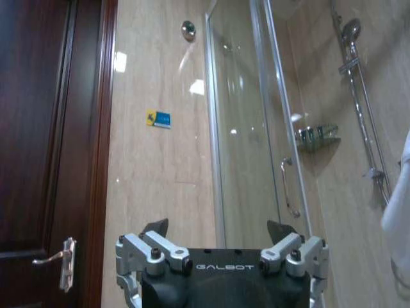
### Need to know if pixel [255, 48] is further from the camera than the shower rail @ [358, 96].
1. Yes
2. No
2. No

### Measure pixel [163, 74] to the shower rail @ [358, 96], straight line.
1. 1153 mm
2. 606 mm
1. 1153 mm

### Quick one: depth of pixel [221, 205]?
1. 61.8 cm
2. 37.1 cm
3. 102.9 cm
3. 102.9 cm

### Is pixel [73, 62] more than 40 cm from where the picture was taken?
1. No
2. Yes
2. Yes

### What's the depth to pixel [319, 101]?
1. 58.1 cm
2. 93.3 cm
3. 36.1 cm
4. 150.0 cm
4. 150.0 cm

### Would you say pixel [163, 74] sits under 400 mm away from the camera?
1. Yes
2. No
2. No

